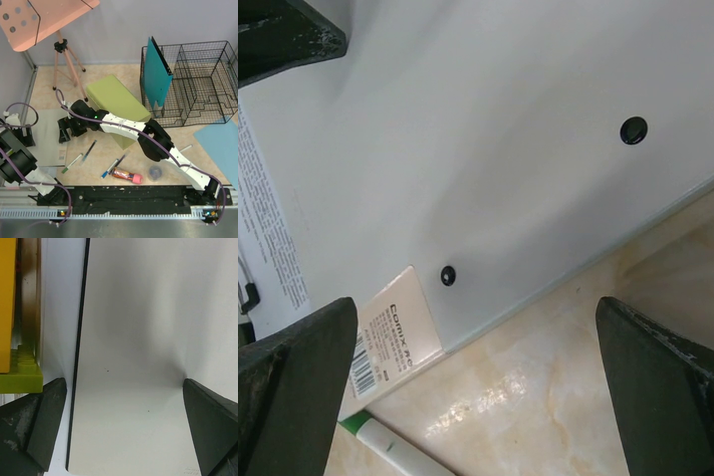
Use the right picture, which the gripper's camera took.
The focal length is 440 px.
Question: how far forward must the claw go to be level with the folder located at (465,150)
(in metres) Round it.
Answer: ~0.06 metres

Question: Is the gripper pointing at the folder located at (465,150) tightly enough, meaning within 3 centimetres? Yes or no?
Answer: Yes

